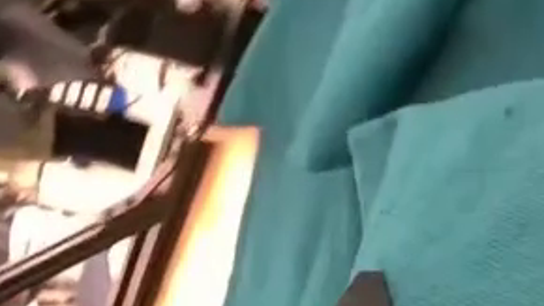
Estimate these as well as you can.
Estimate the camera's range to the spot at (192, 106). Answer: That's 0.474 m.
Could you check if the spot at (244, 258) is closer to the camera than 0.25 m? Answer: No
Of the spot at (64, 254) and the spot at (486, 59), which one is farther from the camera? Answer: The spot at (64, 254), it's more distant.
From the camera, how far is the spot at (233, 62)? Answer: Approximately 0.444 m.
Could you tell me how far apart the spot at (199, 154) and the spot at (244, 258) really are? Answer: Straight line: 0.136 m.
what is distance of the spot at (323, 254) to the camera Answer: It's roughly 0.292 m from the lens.
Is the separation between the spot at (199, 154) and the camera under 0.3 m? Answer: No
